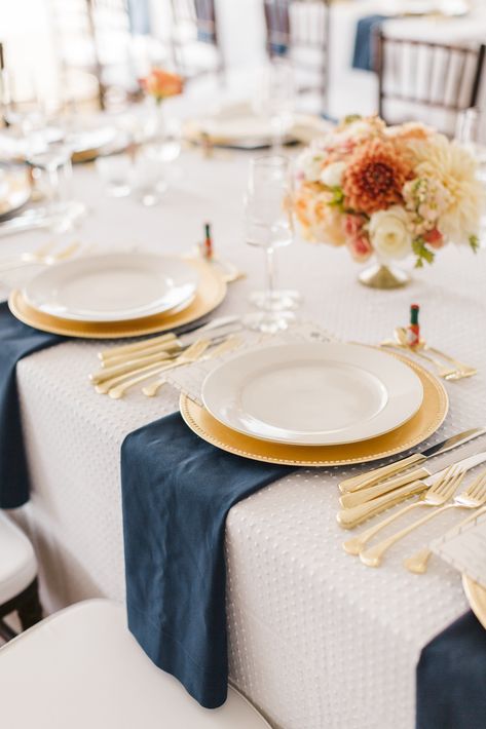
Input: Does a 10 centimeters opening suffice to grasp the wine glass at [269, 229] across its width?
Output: yes
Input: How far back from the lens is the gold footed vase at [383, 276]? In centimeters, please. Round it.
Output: 197 centimeters
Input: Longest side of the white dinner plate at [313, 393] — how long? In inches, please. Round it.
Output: 11 inches
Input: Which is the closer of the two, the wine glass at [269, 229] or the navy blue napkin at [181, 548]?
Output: the navy blue napkin
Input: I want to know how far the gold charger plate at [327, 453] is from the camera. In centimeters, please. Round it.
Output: 148 centimeters
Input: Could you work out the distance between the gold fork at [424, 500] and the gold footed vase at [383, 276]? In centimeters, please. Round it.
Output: 62 centimeters
